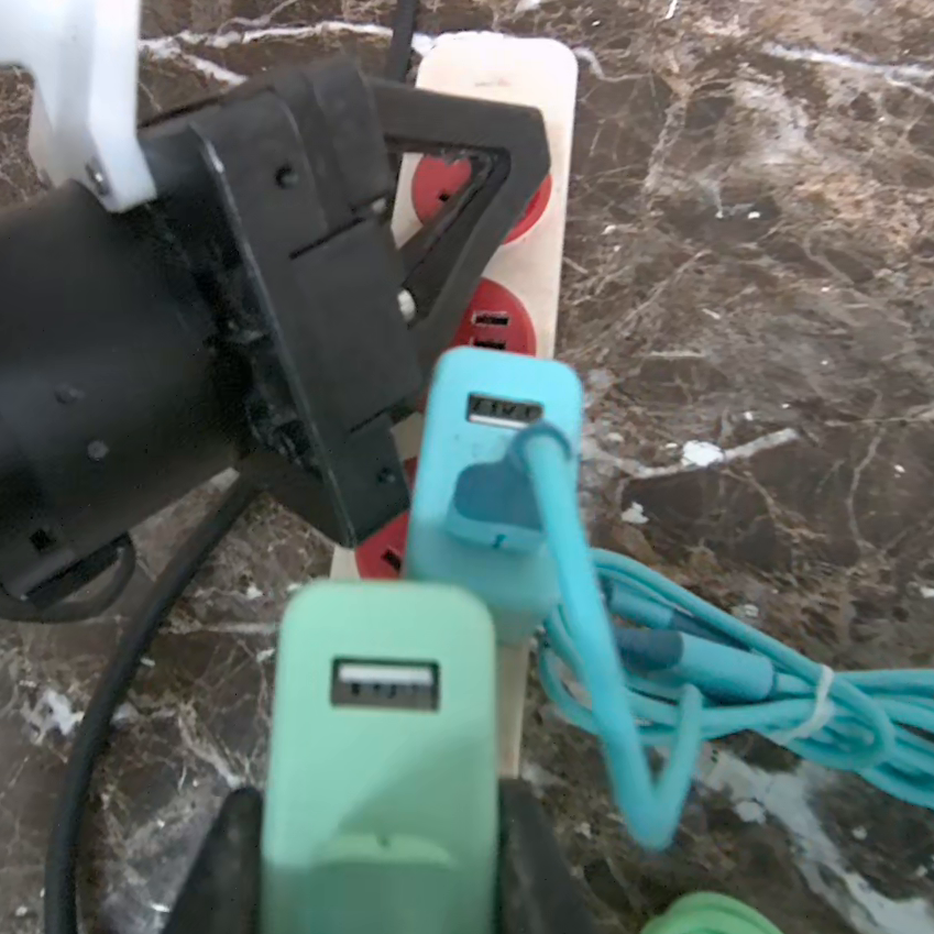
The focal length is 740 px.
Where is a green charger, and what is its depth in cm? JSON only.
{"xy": [384, 714], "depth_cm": 8.0}
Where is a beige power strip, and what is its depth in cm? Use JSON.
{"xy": [494, 67], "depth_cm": 21.1}
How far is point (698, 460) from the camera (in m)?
0.191
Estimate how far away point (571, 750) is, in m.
0.173
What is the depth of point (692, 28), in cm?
23.9
